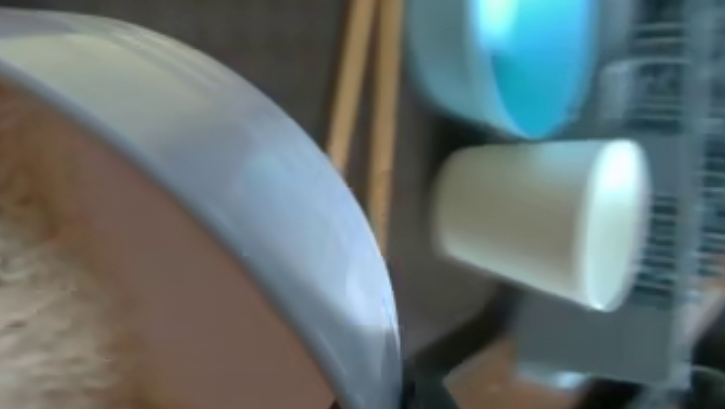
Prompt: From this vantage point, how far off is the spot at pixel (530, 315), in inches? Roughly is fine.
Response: The camera is separated from the spot at pixel (530, 315) by 17 in.

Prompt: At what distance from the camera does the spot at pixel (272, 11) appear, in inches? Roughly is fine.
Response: Looking through the camera, the spot at pixel (272, 11) is about 10 in away.

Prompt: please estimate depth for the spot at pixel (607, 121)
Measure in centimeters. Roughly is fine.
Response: The range from the camera to the spot at pixel (607, 121) is 38 cm.

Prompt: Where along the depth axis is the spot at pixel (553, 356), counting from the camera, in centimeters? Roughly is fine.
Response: The camera sees the spot at pixel (553, 356) at a depth of 43 cm.

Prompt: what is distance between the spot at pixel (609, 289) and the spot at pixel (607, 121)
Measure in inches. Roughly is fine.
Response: The distance from the spot at pixel (609, 289) to the spot at pixel (607, 121) is 4 in.

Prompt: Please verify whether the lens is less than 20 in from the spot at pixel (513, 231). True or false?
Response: True.

